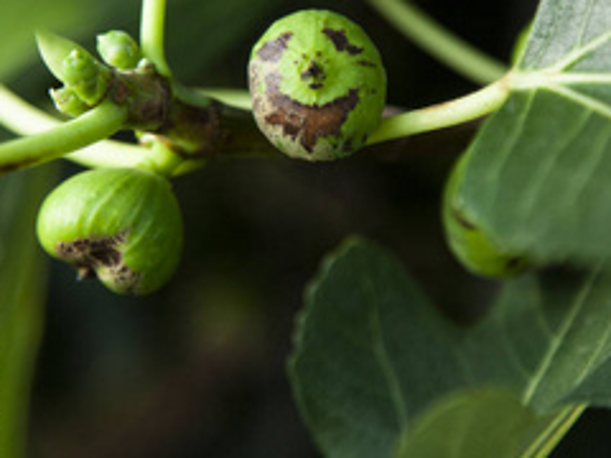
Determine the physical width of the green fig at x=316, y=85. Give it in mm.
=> 29 mm
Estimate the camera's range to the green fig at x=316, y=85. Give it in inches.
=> 13.0 in
